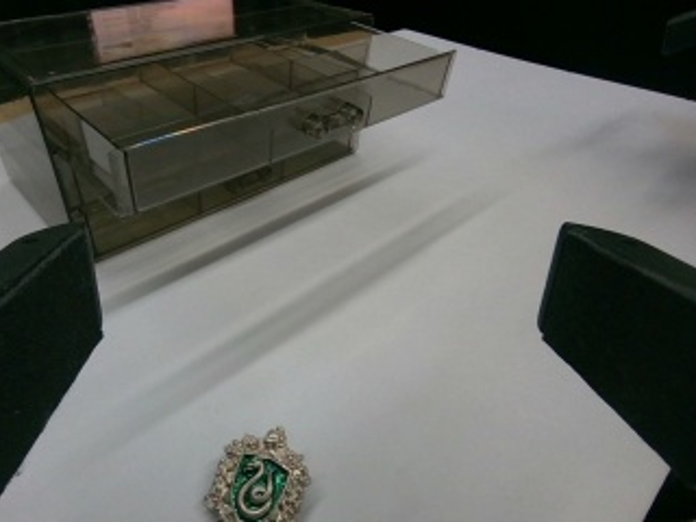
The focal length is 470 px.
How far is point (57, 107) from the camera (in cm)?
21.2
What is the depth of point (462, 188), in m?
0.36
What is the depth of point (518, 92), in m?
0.53
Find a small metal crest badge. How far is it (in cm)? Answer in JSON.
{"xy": [259, 477], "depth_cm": 17.1}
